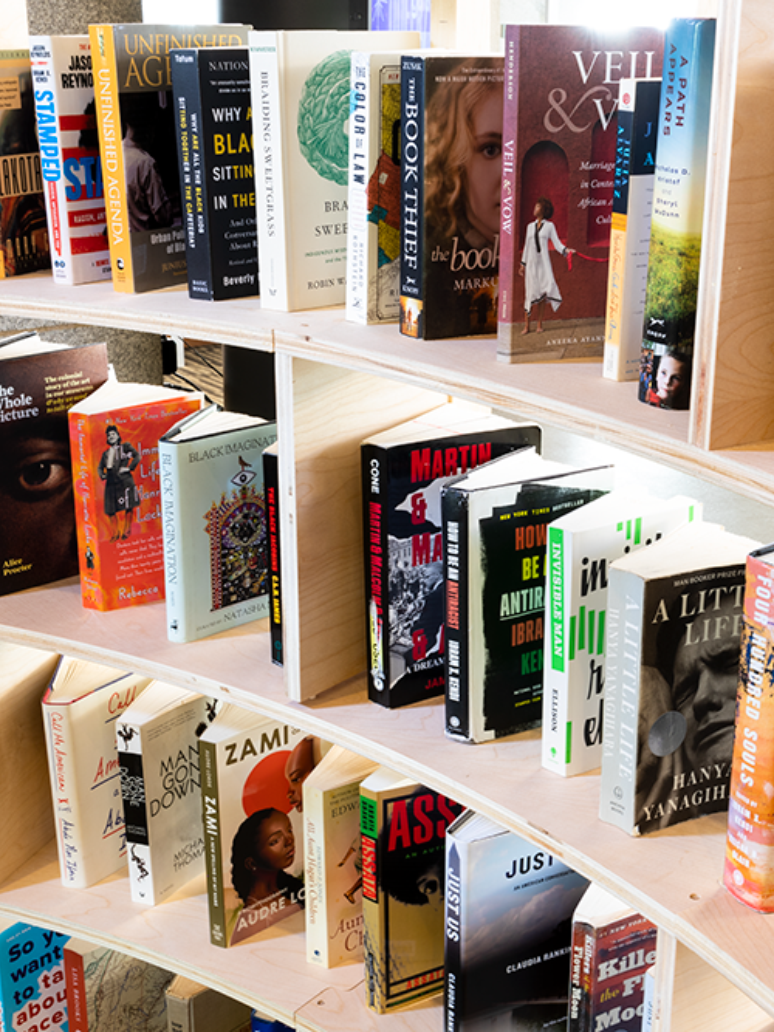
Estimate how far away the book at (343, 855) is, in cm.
140.8
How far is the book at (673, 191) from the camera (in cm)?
89.7
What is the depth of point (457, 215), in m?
1.098
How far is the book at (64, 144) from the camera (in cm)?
132.4
